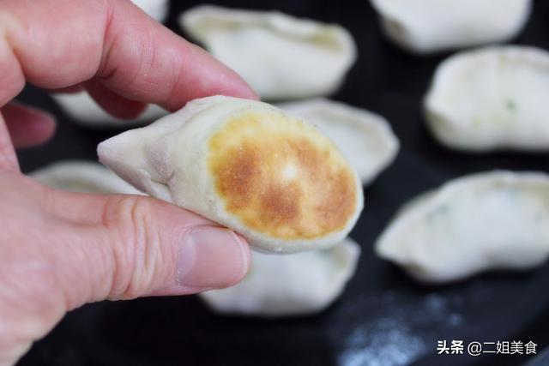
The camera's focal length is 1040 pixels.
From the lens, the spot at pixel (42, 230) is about 18.9 cm away.
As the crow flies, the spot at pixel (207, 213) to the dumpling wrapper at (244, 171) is 1.2 cm.
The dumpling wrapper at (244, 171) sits 20.7 cm from the camera.
